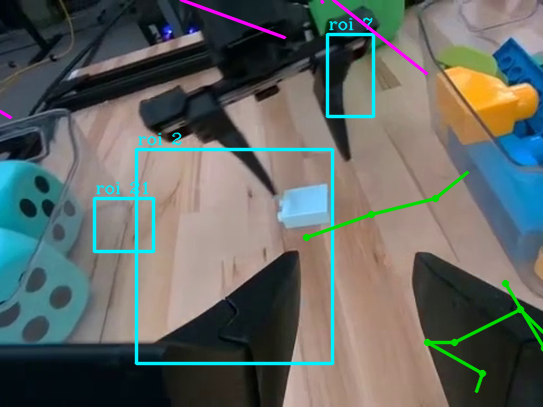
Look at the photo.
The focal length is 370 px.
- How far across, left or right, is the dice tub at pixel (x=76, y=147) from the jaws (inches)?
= left by 9.0
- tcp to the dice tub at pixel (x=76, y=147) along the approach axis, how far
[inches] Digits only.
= 8.6
